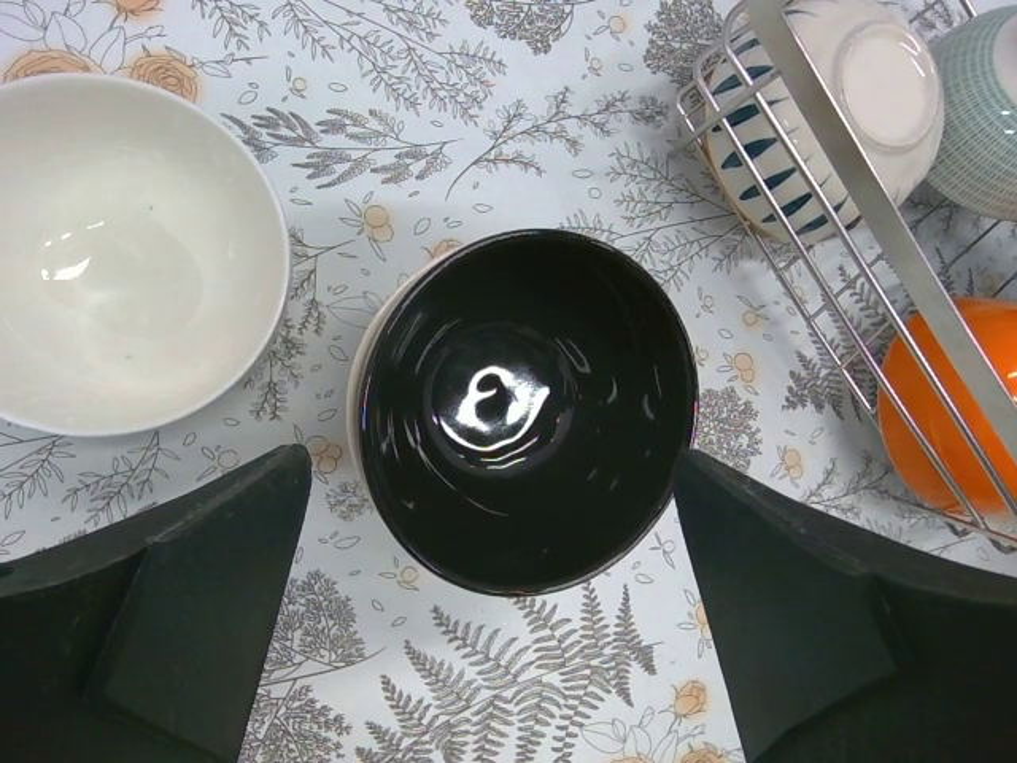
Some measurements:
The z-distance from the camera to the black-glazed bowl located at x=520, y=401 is 23.6 centimeters.
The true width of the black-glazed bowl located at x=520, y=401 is 11.1 centimeters.
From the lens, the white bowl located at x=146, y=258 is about 24.6 centimeters away.
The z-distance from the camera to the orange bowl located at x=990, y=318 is 30.3 centimeters.
